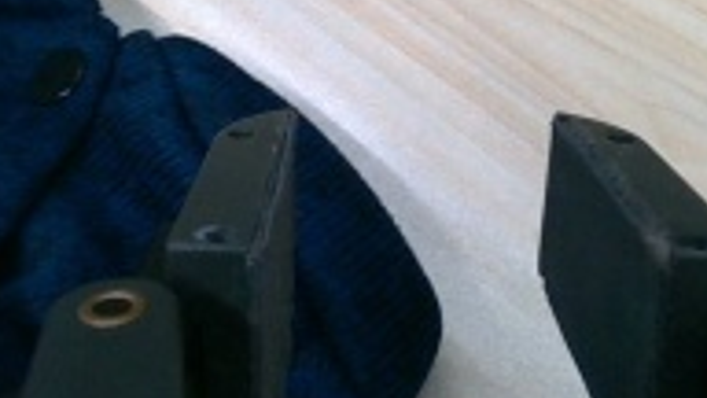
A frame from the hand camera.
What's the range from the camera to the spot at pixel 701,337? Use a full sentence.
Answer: The camera's distance to the spot at pixel 701,337 comes out to 7.3 cm.
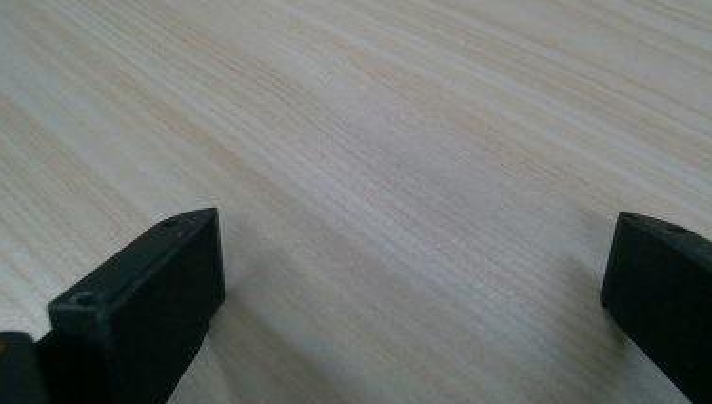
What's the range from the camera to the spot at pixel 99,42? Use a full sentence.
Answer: The camera's distance to the spot at pixel 99,42 comes out to 14.1 cm.
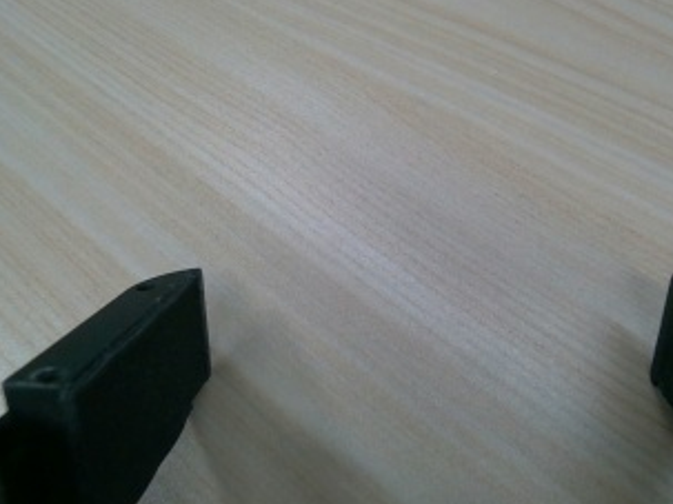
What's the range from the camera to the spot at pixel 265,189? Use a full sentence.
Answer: The camera's distance to the spot at pixel 265,189 comes out to 12.3 cm.
